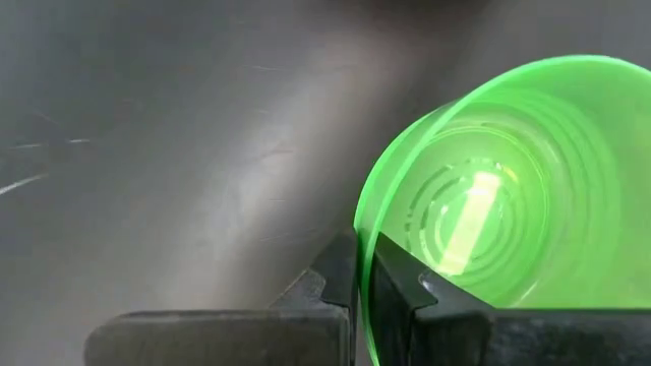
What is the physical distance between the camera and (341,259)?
0.261 feet

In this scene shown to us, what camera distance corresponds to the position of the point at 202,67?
0.810 feet

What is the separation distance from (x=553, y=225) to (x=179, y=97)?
0.813ft

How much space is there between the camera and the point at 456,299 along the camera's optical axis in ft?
0.200

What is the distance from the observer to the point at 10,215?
8.45 inches

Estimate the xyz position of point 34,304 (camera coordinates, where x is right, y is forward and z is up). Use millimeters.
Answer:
(-186, 206, -75)

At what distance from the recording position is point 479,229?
0.476 feet

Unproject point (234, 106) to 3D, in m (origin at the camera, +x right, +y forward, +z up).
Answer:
(-0.070, 0.245, 0.060)

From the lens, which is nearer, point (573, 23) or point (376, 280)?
point (376, 280)

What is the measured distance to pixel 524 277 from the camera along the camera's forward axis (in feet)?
0.500

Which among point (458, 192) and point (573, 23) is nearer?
point (458, 192)

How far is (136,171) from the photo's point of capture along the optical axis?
236mm

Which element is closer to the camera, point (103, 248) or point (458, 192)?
point (458, 192)

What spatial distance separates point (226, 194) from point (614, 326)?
23.0 cm

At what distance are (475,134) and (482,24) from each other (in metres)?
0.192

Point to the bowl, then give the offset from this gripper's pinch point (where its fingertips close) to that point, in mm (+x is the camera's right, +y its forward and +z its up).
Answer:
[534, 193], offset (83, 39, 16)

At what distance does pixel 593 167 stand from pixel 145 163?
0.263 metres

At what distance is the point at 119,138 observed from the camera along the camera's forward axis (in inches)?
9.29
